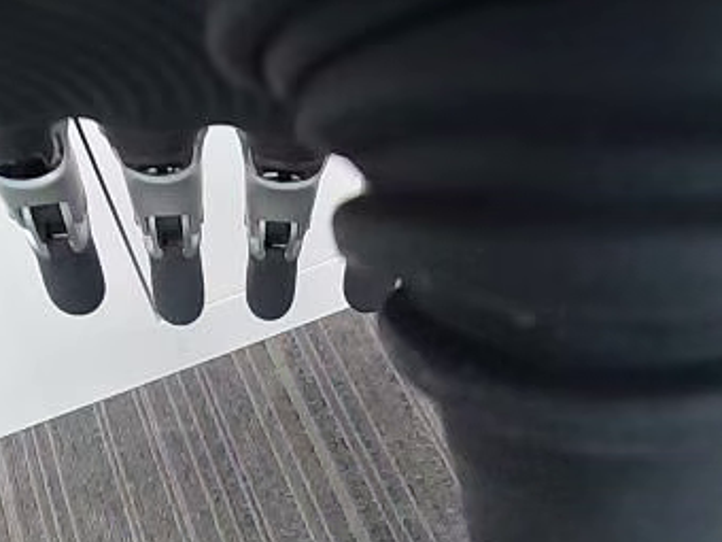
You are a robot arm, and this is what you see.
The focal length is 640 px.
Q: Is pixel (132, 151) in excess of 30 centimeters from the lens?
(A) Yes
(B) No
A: (B)
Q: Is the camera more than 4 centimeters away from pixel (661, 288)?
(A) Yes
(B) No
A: (A)
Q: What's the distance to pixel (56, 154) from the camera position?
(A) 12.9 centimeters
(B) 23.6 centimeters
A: (A)
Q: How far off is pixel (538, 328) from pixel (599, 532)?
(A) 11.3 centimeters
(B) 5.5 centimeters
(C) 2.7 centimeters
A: (C)
